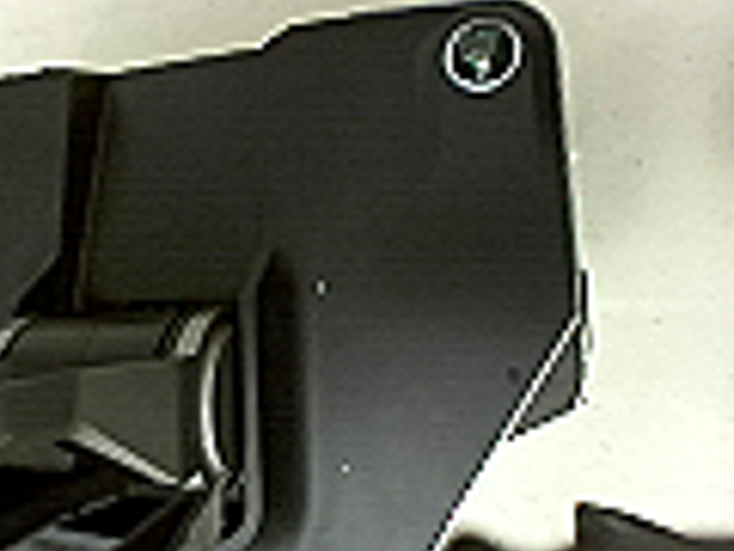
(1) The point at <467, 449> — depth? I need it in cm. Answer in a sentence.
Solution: In this image, the depth of the point at <467, 449> is roughly 38.2 cm.
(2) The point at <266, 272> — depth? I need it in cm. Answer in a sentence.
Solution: In this image, the depth of the point at <266, 272> is roughly 39.7 cm.
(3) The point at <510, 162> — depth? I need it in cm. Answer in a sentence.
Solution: In this image, the depth of the point at <510, 162> is roughly 40.6 cm.
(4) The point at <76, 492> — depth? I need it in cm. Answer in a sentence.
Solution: In this image, the depth of the point at <76, 492> is roughly 26.1 cm.
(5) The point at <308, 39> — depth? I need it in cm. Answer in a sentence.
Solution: In this image, the depth of the point at <308, 39> is roughly 43.4 cm.
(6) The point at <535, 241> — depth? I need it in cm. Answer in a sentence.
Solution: In this image, the depth of the point at <535, 241> is roughly 39.8 cm.
